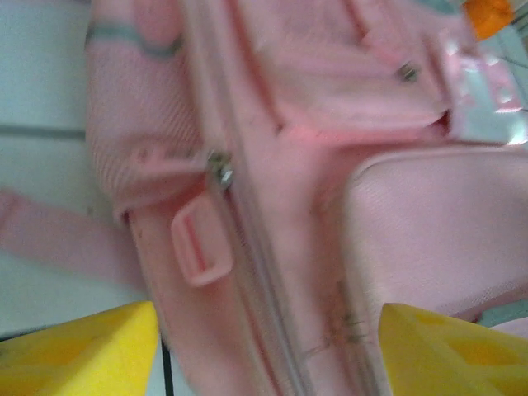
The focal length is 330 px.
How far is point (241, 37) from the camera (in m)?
0.160
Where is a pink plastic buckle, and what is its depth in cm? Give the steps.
Pixel: (202, 247)
Endpoints: (186, 205), (215, 280)
Size in pixels = √((215 − 186)² + (280 − 205)²) = 80 px
Actual size ≈ 3.4 cm
Depth = focal length × actual size ÷ size in pixels = 330 × 3.4 ÷ 80 = 14.0 cm
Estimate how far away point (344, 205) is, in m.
0.142
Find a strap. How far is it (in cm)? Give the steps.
Pixel: (61, 238)
Endpoints: (62, 268), (80, 215)
Size in pixels = √((80 − 62)² + (268 − 215)²) = 56 px
Actual size ≈ 2.7 cm
Depth = focal length × actual size ÷ size in pixels = 330 × 2.7 ÷ 56 = 15.9 cm
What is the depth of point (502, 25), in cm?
45.3
